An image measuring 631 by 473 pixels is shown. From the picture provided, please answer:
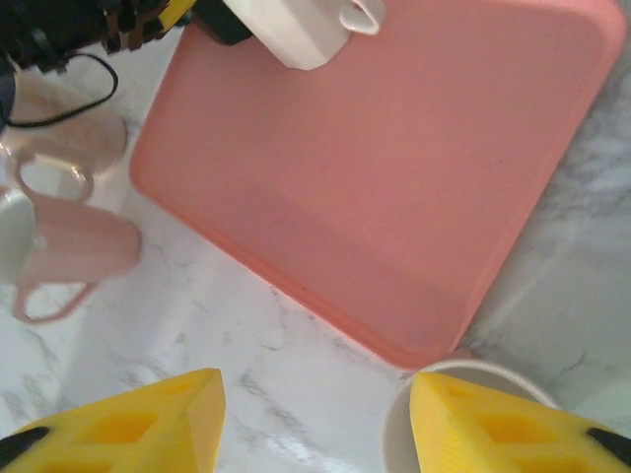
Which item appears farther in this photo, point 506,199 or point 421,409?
point 506,199

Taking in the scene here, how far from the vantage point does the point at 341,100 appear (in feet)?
1.05

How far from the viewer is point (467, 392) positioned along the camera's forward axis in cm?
7.8

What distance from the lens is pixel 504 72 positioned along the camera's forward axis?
26.2 centimetres

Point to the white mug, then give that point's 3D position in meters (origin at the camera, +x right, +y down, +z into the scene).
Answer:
[301,30], at (-0.011, -0.163, 0.300)

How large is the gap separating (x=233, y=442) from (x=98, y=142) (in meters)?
0.34

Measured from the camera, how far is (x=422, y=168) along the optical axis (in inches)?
11.09

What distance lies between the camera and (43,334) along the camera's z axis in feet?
1.61

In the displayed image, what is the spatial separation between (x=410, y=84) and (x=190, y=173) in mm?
228

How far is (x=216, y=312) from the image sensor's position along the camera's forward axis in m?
0.36

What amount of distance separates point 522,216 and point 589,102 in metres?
0.08

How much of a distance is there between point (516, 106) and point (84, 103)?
1.381 ft

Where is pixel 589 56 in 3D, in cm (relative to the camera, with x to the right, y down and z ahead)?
(17.0, -11.4, 23.9)

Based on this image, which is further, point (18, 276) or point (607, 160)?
point (18, 276)

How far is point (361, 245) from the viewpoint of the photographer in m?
0.30

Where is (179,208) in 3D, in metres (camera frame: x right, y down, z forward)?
(-0.138, -0.032, 0.394)

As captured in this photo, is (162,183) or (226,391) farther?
(162,183)

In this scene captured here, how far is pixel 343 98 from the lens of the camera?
320 mm
